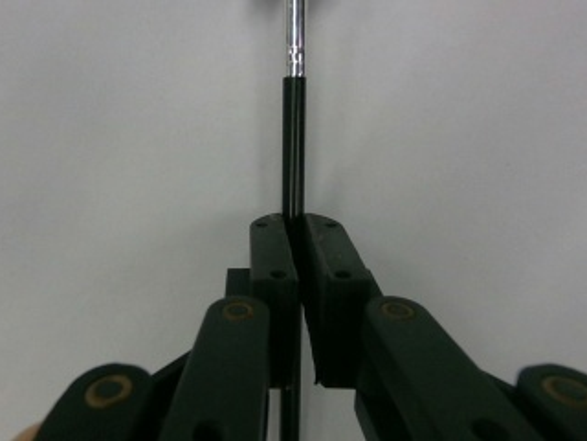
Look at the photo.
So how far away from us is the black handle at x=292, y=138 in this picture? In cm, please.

10.9cm

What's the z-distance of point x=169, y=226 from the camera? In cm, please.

11.1cm

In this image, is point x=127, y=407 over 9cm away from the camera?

no

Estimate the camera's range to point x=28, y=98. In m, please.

0.104m

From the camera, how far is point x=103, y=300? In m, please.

0.111m

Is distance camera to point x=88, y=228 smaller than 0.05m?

no

